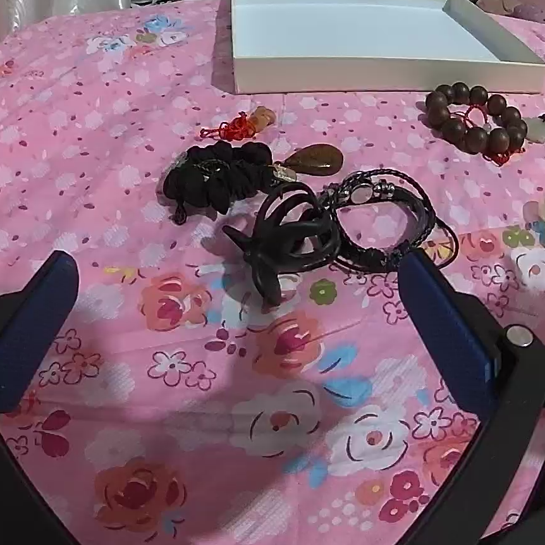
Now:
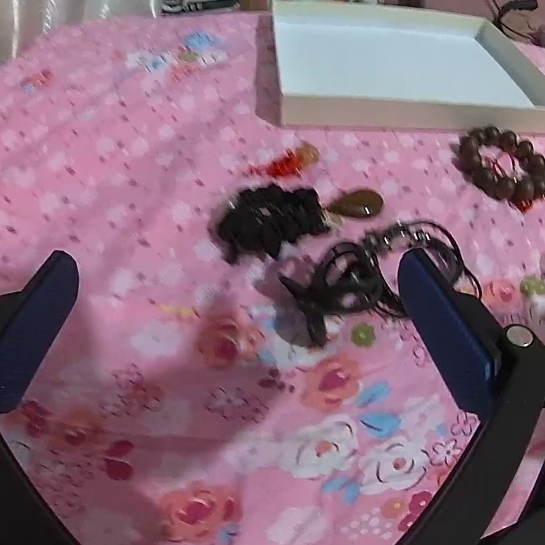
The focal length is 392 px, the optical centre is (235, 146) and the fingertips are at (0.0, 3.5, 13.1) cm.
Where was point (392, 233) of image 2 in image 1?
[353, 185]
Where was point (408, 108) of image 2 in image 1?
[367, 66]
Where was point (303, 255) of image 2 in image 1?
[255, 212]
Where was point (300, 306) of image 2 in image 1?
[247, 258]
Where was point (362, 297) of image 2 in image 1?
[318, 246]
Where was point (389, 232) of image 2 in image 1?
[349, 184]
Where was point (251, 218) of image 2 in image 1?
[196, 173]
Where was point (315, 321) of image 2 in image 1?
[264, 274]
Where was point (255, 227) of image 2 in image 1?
[199, 181]
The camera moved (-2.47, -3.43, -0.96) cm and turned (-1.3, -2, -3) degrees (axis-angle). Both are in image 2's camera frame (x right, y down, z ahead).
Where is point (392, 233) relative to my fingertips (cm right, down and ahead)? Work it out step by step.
Same point in image 1: (353, 185)
Lens distortion: too large to triangulate
Depth by eye ≈ 23.3 cm
Right of the camera ≈ 10.1 cm
Down from the camera ≈ 5.6 cm
From the fingertips = (right, down, depth) - fingertips = (10.1, 5.6, 23.3) - (0.0, 3.5, 13.1) = (10.1, 2.1, 10.2) cm
Between the fingers? no
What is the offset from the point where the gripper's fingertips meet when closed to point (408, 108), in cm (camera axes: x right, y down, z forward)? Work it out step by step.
Same point in image 1: (367, 66)
Lens distortion: large, but it has little effect on this depth
With the camera's turn undone = (367, 66) rotated by (1.3, 2, 3) degrees = (387, 63)
Parallax in y = 63 - 108 = -45 px
Pixels from centre = 63 - 146 = -83 px
Depth = (focal length × move down - pixels from centre × move ahead) / parallax = (392 × (-3.43) - (-83) × (-0.96)) / (-45) = (-1344.56 - 79.68) / (-45) = -1424.24 / (-45) = 31.6 cm
Right of the camera ≈ 15.0 cm
Down from the camera ≈ -3.3 cm
From the fingertips = (right, down, depth) - fingertips = (15.0, -3.3, 31.6) - (0.0, 3.5, 13.1) = (15.0, -6.8, 18.5) cm
Between the fingers? no
